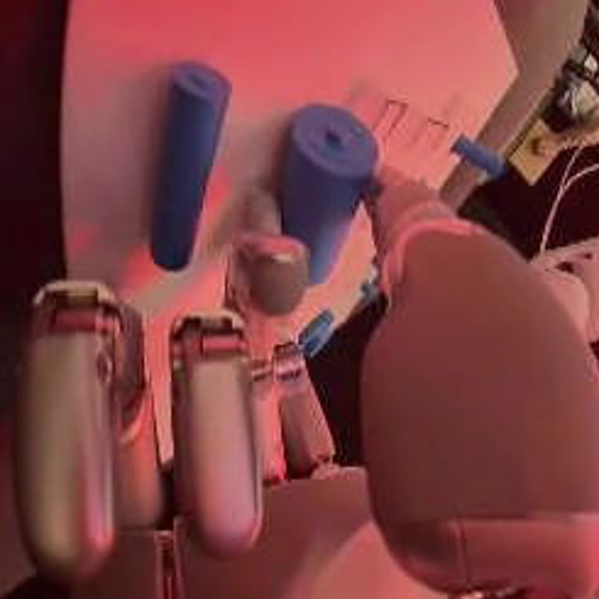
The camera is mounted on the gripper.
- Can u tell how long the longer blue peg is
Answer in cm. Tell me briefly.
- Somewhere around 4.8 centimeters.
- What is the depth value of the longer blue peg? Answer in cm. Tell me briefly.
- Estimated at 7.0 centimeters.
